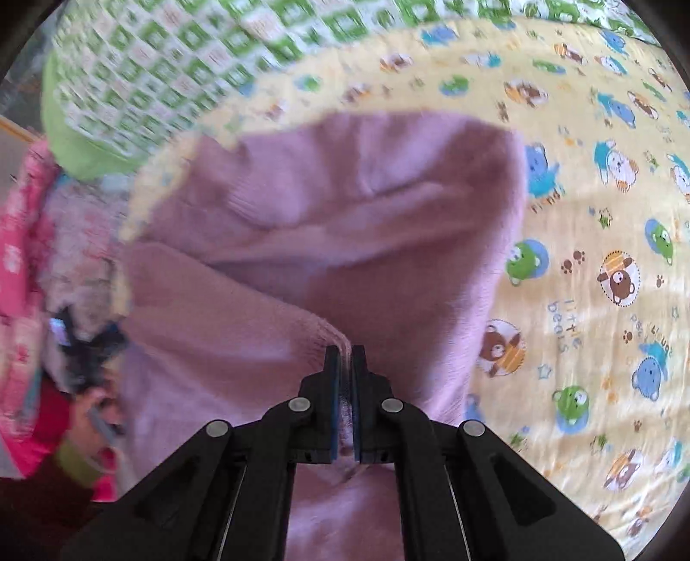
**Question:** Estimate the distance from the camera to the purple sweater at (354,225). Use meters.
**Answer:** About 0.158 metres

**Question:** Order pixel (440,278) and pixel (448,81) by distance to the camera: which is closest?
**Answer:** Pixel (440,278)

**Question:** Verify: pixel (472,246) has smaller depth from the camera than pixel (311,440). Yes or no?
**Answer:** No

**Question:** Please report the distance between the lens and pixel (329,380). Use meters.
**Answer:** About 0.091 metres

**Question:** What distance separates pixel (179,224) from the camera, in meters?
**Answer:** About 0.247 metres

